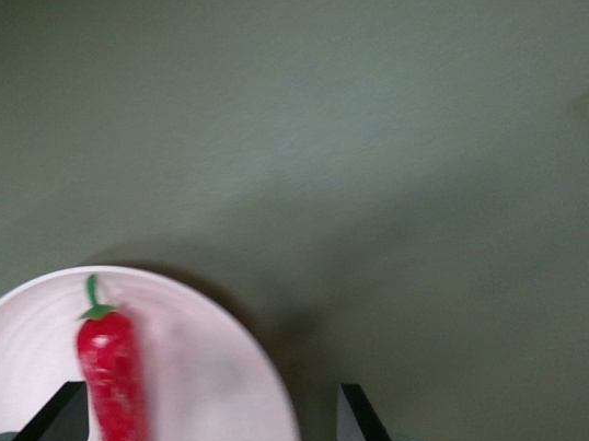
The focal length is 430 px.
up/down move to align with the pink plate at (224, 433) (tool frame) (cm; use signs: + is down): 6
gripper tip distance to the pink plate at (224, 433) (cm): 9
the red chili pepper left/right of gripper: left
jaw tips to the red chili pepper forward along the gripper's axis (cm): 5
